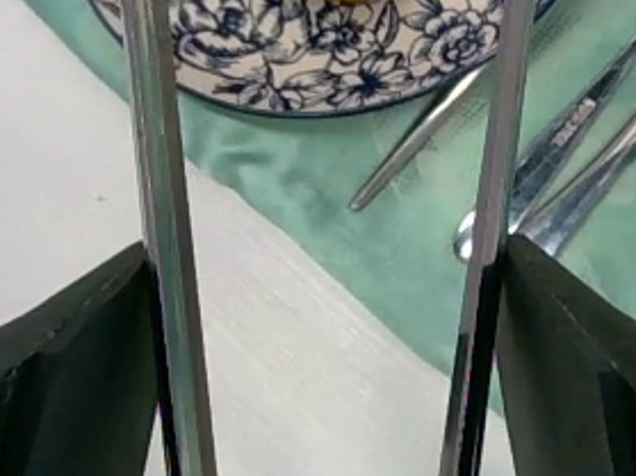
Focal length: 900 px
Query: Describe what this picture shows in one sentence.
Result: A gripper's two metal fingers reach over a white surface partly covered by a green cloth, with a decorated plate and metal cutlery on the cloth.
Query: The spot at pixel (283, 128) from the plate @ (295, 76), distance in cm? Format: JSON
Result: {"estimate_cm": 2.0}
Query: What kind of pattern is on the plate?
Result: Dark blue flowers and leaves
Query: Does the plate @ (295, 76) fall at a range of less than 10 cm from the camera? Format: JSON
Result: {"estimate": false}
